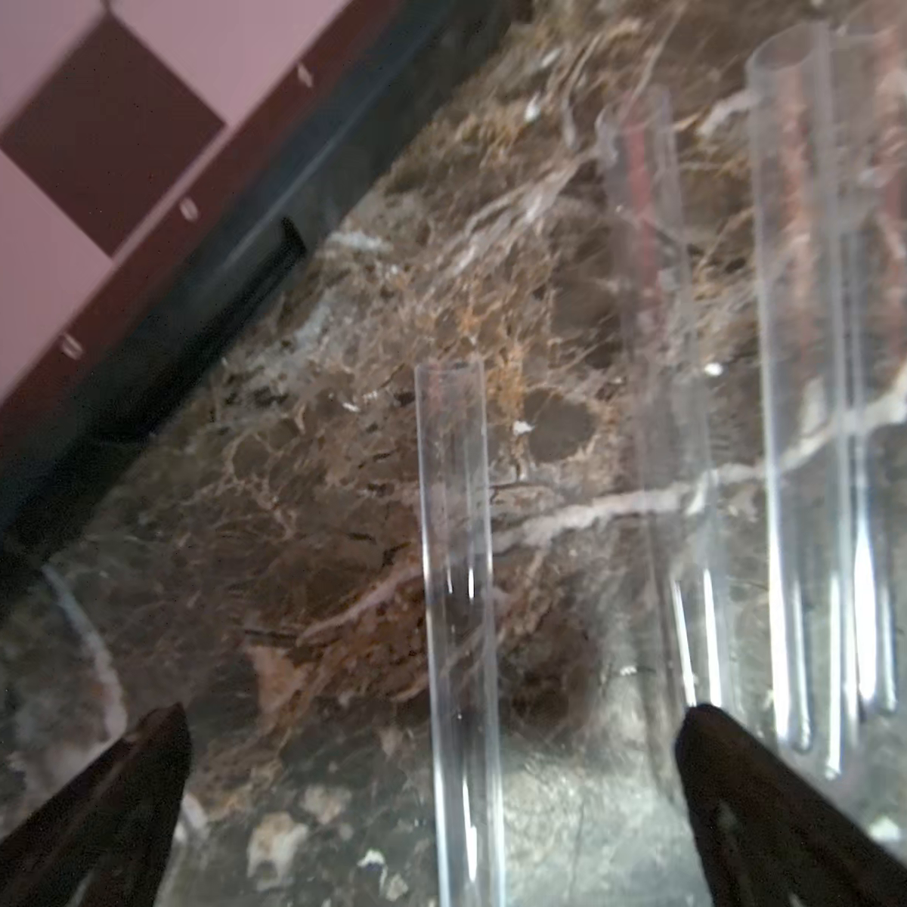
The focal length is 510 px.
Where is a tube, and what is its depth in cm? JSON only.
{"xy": [446, 382], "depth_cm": 11.9}
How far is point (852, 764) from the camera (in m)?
0.115
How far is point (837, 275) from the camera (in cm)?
11.8
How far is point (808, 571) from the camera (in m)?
0.116
